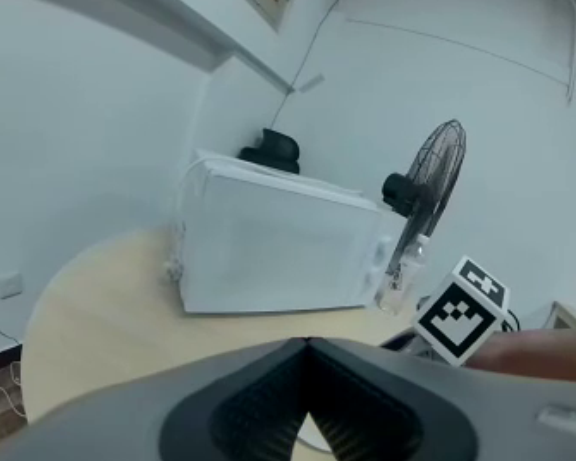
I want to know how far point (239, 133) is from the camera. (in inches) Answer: 56.9 in
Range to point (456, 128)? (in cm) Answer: 100.7 cm
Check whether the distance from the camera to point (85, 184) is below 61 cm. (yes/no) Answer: no
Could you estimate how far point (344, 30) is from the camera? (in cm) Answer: 153.3 cm
